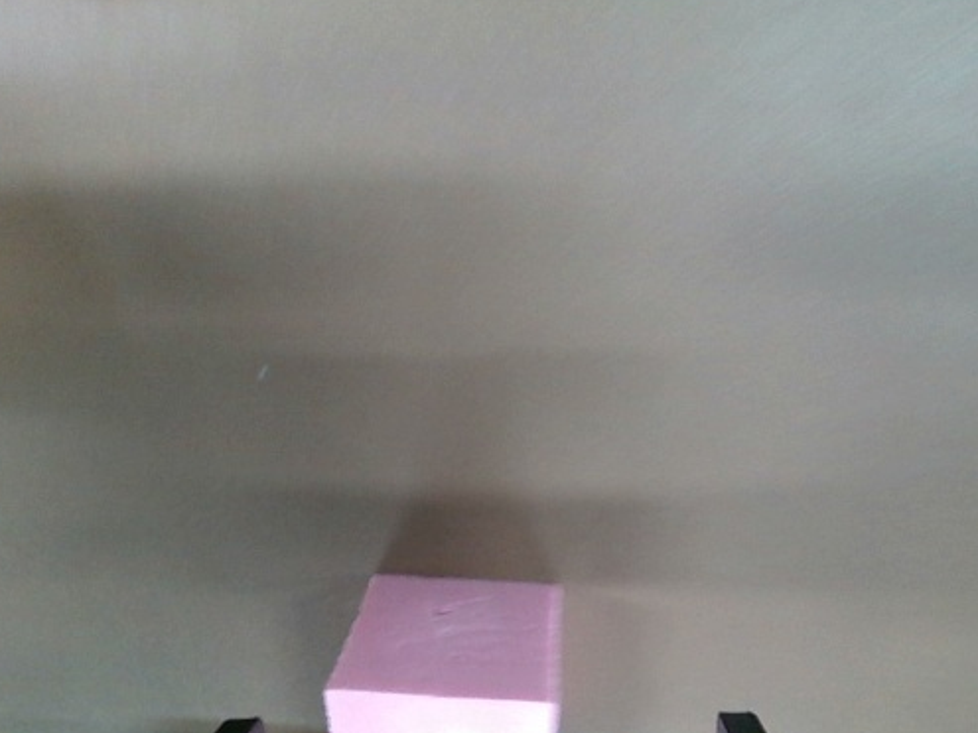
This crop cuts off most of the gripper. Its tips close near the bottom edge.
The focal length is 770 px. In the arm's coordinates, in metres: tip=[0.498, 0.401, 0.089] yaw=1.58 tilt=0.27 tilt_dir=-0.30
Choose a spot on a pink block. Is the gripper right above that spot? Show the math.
Pink block: at (444, 684)
Where the gripper would land: (528, 538)
Error right in the image ≈ -0.018 m
Error up in the image ≈ -0.016 m
Image right, in the arm's axes = (cos(yaw), sin(yaw)) = (cos(1.58), sin(1.58)) = (-0.009, 1.000)
Image up, in the arm's axes = (-sin(yaw), cos(yaw)) = (-1.000, -0.009)
Move = error right × image right + error up × image up = -0.018 × (-0.009, 1.000) + (-0.016) × (-1.000, -0.009) = (0.016, -0.018) m
New position = tip + move = (0.498, 0.401) + (0.016, -0.018) = (0.514, 0.383) m
Distance to move = √(0.016² + (-0.018)²) = 0.024 m
Lined up (within 0.02 m)? 0.024 ≥ 0.02, so no
